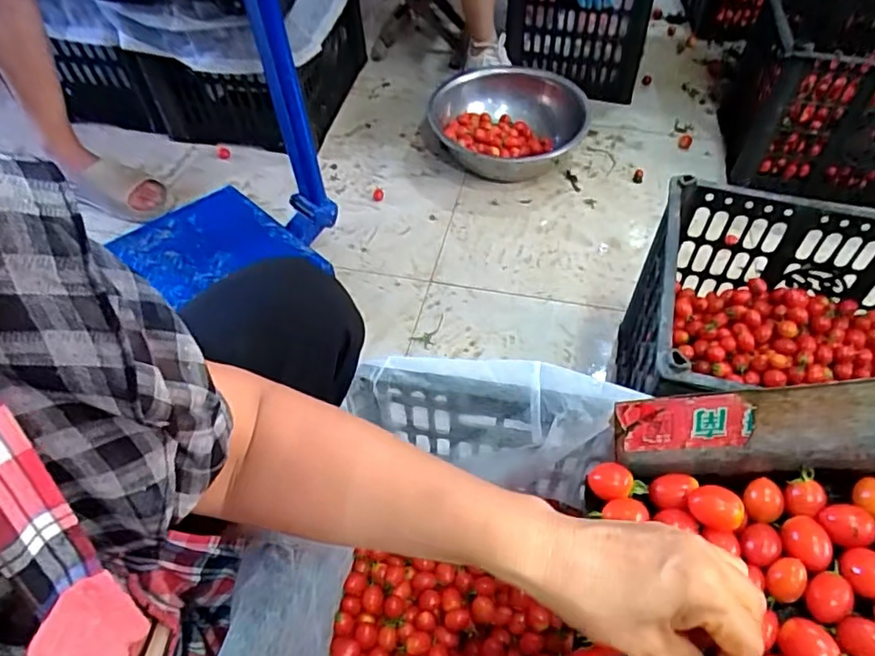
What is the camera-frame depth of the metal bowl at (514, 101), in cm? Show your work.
Edges: (426, 120), (589, 120)
True size across the line of sight ≈ 34.7 cm
Apparent size = 589 − 426 = 163 px
Focal length ≈ 560 px
Depth = focal length × true size / apparent size = 560 × 34.7 / 163 = 119.2 cm
